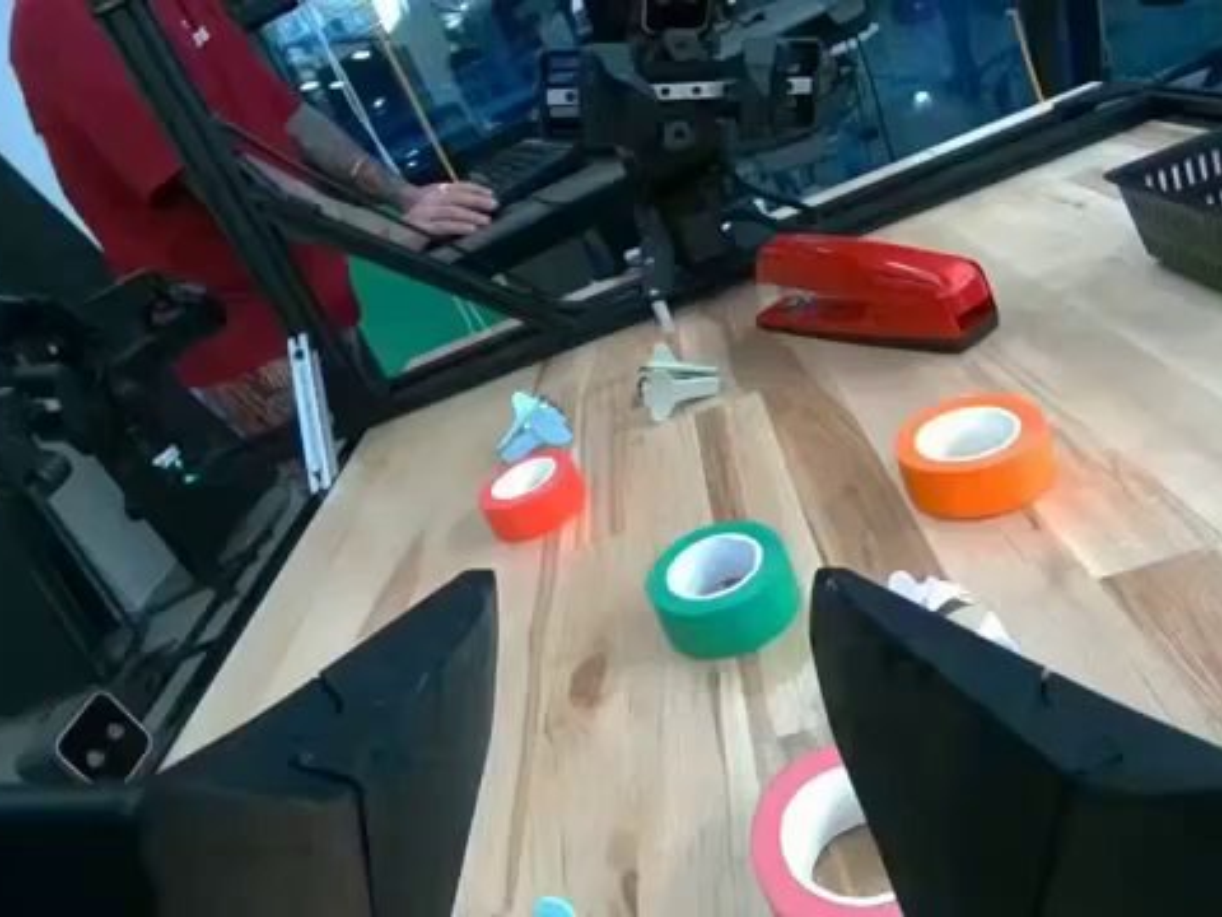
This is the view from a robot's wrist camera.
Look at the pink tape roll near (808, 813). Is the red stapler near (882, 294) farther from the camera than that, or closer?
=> Farther.
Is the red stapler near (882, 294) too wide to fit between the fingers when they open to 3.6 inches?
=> No.
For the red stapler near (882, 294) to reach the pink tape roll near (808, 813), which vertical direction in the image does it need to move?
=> Down.
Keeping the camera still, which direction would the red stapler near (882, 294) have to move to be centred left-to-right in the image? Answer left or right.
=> Left.
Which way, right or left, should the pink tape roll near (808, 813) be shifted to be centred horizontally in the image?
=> Left.
